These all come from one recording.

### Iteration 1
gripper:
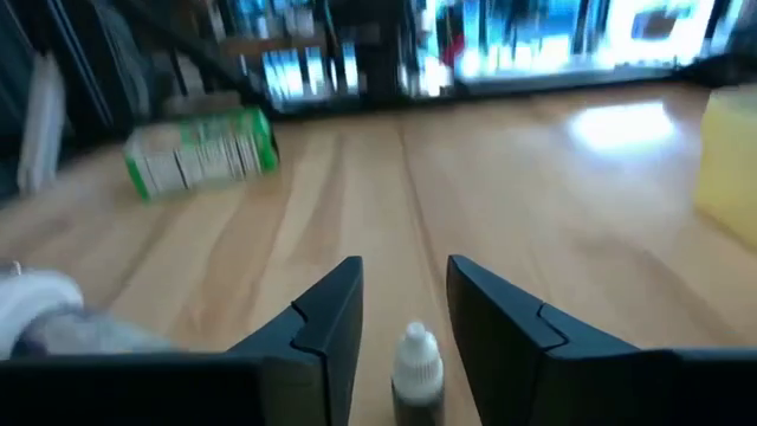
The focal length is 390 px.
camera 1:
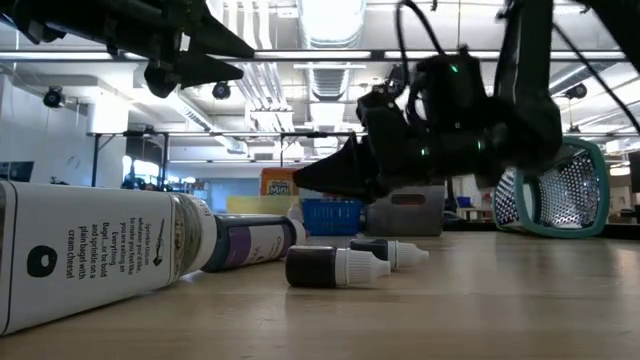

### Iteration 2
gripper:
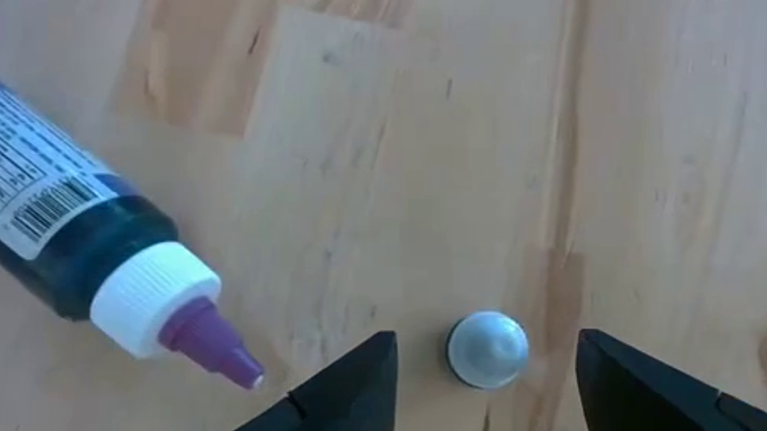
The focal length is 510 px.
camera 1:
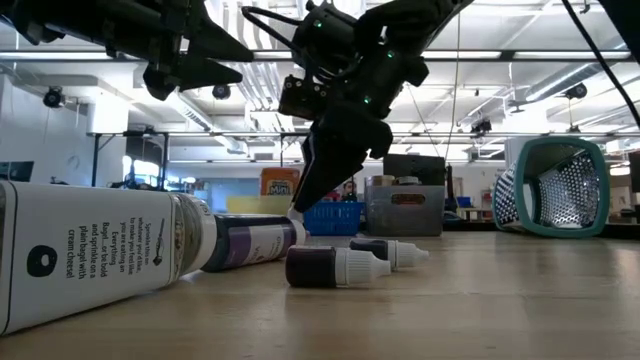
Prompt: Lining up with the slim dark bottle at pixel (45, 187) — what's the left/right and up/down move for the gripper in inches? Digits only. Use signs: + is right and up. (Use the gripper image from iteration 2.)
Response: [-4.1, 1.3]

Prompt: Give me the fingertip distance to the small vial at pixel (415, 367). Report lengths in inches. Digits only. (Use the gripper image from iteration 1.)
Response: 1.3

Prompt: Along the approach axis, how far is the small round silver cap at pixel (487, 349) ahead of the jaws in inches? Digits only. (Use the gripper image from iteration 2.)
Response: 1.1

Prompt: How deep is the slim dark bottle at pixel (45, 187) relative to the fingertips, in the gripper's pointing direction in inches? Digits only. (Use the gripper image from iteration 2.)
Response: 0.8

